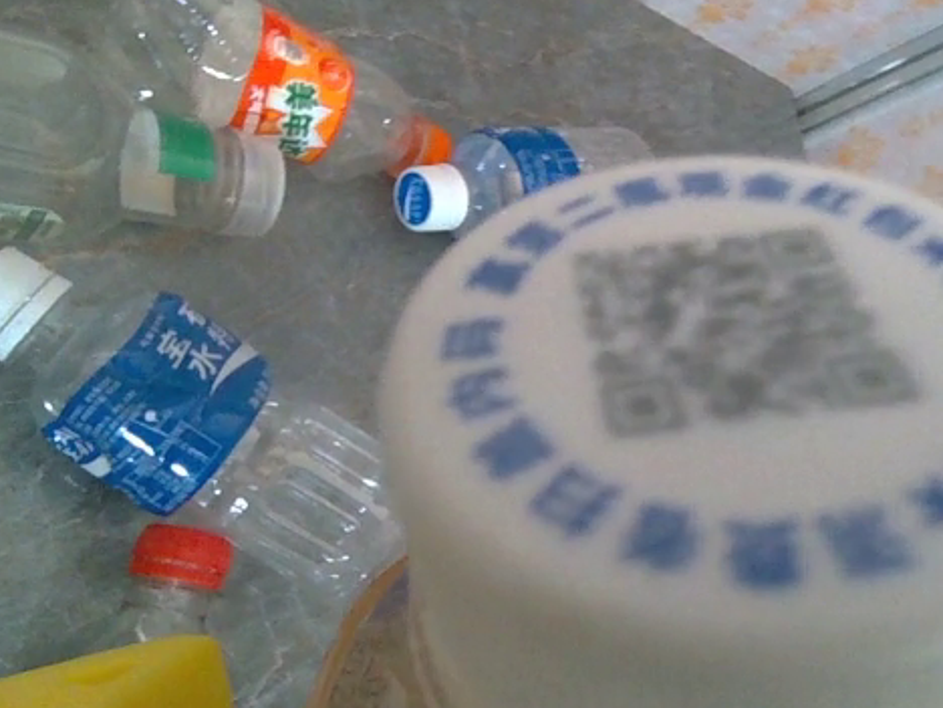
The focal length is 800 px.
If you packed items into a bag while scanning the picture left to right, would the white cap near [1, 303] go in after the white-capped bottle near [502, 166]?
no
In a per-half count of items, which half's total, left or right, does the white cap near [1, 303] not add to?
right
